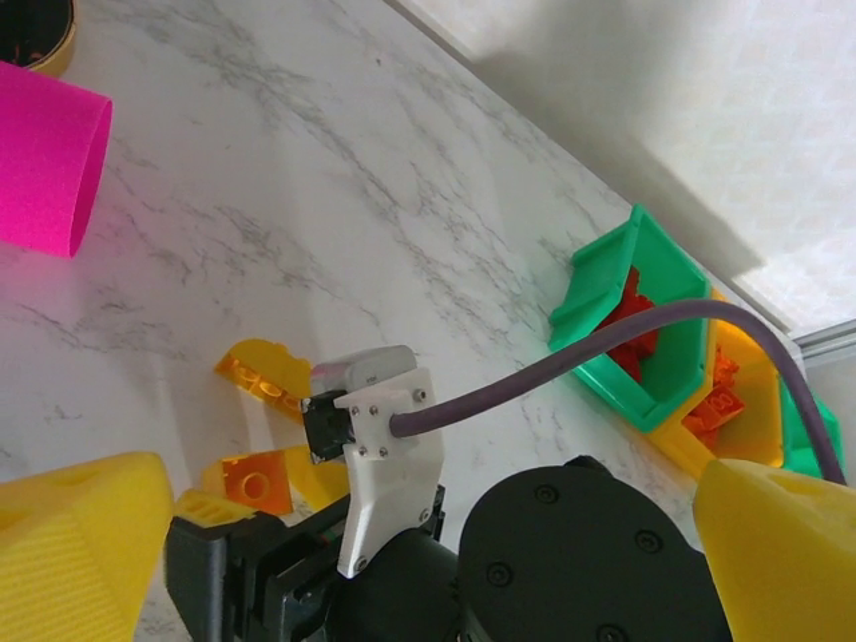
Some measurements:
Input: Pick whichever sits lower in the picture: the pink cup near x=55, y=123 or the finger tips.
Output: In the picture, the finger tips appear lower than the pink cup near x=55, y=123.
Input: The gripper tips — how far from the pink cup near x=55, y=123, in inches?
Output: The fingertips are 9 in from the pink cup near x=55, y=123.
